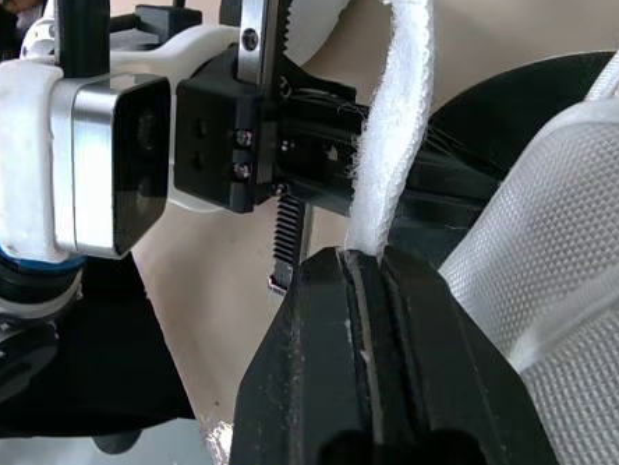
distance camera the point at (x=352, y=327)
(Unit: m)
About 0.067 metres

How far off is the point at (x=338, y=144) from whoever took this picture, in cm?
About 16.8 centimetres

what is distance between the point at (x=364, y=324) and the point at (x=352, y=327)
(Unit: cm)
About 0.2 centimetres

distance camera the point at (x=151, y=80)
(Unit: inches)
About 5.4 inches

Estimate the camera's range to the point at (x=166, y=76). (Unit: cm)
About 16.4 centimetres

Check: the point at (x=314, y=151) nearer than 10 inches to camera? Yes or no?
Yes

